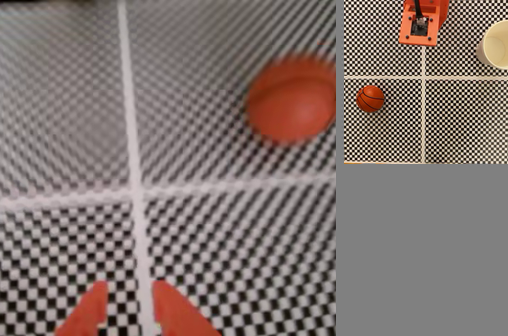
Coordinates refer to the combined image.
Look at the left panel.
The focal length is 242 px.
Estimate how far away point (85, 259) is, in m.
0.173
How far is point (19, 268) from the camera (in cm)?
16.9
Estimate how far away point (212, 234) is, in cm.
18.0
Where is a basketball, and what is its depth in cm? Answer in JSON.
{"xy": [292, 101], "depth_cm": 16.7}
